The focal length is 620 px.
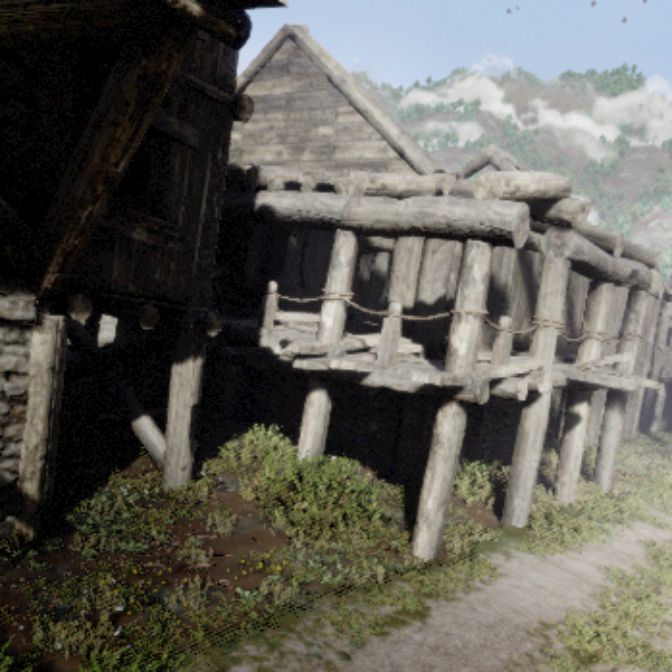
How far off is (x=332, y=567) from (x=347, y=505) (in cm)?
120

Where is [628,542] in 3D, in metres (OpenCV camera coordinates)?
(4.86, 3.43, 9.68)

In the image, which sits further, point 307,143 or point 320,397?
point 307,143

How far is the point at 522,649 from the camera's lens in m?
5.91

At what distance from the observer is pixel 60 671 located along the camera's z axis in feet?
16.5

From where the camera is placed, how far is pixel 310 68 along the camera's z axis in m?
13.9

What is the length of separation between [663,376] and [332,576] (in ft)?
73.6

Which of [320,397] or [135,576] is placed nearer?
[135,576]

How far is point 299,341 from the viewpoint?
942cm

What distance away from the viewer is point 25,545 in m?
6.94

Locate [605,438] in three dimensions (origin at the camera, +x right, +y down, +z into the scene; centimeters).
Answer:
(605, 232, 1338)

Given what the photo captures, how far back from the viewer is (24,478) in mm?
6924

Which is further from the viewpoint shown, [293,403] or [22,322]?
[293,403]

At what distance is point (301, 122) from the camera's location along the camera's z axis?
14.0m

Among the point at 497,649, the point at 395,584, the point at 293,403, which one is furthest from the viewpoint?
the point at 293,403

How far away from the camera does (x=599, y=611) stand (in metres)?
7.06

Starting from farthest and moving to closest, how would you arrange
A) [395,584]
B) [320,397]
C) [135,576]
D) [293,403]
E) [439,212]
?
[293,403] → [320,397] → [439,212] → [395,584] → [135,576]

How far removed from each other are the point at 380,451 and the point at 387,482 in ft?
2.28

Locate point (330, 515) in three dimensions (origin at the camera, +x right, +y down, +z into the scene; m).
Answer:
(-0.08, 2.56, 8.49)

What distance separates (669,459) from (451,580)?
14.8m

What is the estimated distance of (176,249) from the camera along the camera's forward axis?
8193mm

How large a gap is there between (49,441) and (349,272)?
4.99 meters

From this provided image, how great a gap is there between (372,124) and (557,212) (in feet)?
14.3
